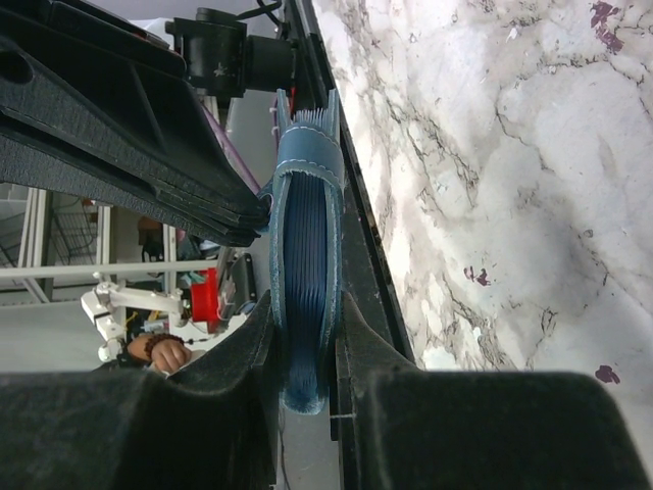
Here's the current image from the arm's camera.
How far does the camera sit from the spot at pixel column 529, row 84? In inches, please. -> around 7.8 inches
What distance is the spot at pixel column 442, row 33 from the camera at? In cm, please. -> around 25.6 centimetres
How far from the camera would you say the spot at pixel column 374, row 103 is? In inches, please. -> around 13.3 inches
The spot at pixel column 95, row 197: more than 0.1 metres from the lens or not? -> yes
